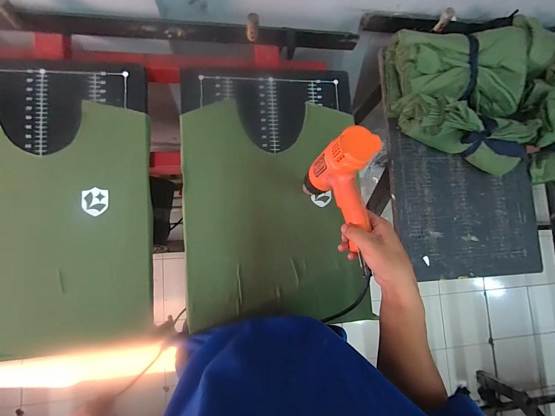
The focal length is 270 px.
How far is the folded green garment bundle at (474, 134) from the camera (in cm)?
63.0
